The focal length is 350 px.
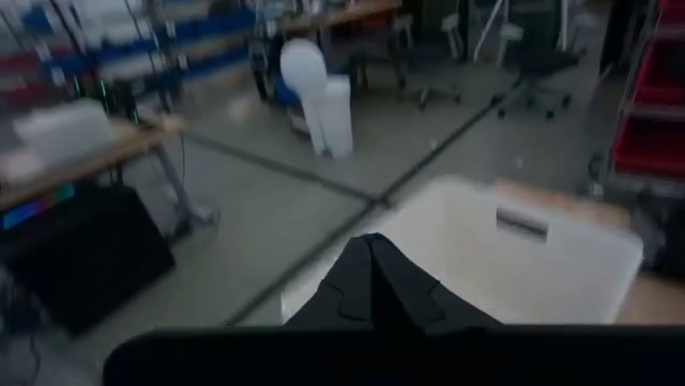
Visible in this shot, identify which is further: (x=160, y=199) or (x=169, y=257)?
(x=160, y=199)

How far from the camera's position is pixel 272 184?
9.637 feet

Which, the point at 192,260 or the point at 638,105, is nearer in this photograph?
the point at 638,105

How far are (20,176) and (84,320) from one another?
2.605ft

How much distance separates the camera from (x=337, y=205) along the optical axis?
2.512 meters

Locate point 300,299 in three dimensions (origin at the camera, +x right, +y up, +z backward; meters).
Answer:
(-0.056, -0.129, -0.432)

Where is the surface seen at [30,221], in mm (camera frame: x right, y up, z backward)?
(-1568, -125, -1706)

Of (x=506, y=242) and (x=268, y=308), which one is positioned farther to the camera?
(x=268, y=308)

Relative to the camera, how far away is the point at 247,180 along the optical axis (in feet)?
10.073

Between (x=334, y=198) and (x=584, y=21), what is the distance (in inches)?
113.43

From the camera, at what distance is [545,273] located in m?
0.538

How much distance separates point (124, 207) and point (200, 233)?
27.24 inches

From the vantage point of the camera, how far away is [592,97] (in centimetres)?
334.7

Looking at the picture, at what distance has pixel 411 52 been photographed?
12.536 feet

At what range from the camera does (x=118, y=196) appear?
1814mm

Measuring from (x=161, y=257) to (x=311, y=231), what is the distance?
3.070 ft

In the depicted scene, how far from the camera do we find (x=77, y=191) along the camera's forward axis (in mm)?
1931
